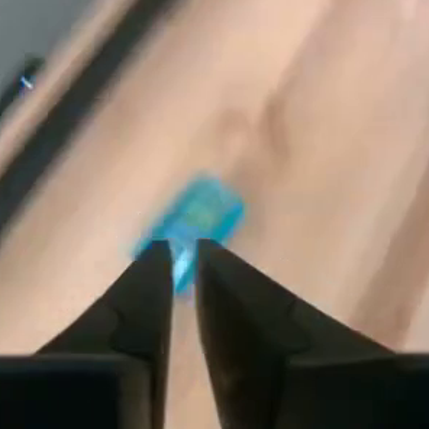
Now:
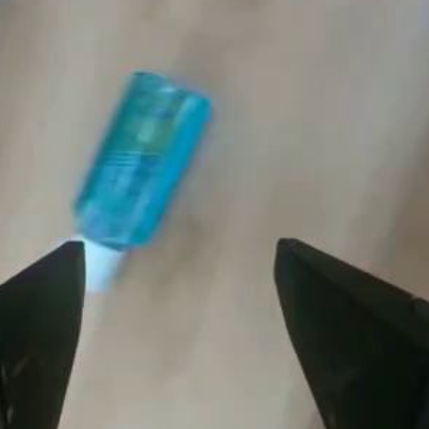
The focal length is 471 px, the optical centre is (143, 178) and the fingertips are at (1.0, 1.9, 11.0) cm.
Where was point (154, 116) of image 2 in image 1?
[209, 206]
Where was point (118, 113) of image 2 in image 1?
[184, 197]
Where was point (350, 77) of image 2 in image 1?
[338, 219]
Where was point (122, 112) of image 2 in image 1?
[187, 197]
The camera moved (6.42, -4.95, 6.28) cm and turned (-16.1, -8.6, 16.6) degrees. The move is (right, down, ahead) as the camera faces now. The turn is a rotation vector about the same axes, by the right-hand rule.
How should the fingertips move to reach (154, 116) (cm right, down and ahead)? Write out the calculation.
Same point in image 1: (209, 206)
Lens distortion: small
With the camera's turn undone = (209, 206) rotated by (16.1, 8.6, -16.6) degrees = (271, 40)
Shift in x = 271 - 154 = 117 px
Pixels from centre = 271 - 143 = 128 px
Depth = (focal length * move right - pixels from centre * move ahead) / shift = (471 * 6.42 - 128 * 6.28) / 117 = (3023.82 - 803.84) / 117 = 2219.98 / 117 = 19.0 cm
Right of the camera = (x - centre x) * depth / focal length = (154 - 143) * 19.0 / 471 = 0.4 cm
Down from the camera = (y - centre y) * depth / focal length = (116 - 178) * 19.0 / 471 = -2.5 cm
Offset = (right, down, depth) - fingertips = (0.4, -2.5, 19.0) - (1.0, 1.9, 11.0) = (-0.6, -4.4, 8.0) cm
Between the fingers? no
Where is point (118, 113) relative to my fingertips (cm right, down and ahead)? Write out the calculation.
Same point in image 1: (184, 197)
Lens distortion: small
With the camera's turn undone = (184, 197) rotated by (16.1, 8.6, -16.6) degrees = (243, 39)
Shift in x = 243 - 118 = 125 px
Pixels from centre = 243 - 143 = 100 px
Depth = (focal length * move right - pixels from centre * move ahead) / shift = (471 * 6.42 - 100 * 6.28) / 125 = (3023.82 - 628) / 125 = 2395.82 / 125 = 19.2 cm
Right of the camera = (x - centre x) * depth / focal length = (118 - 143) * 19.2 / 471 = -1.0 cm
Down from the camera = (y - centre y) * depth / focal length = (113 - 178) * 19.2 / 471 = -2.6 cm
Offset = (right, down, depth) - fingertips = (-1.0, -2.6, 19.2) - (1.0, 1.9, 11.0) = (-2.0, -4.5, 8.2) cm
Between the fingers? no
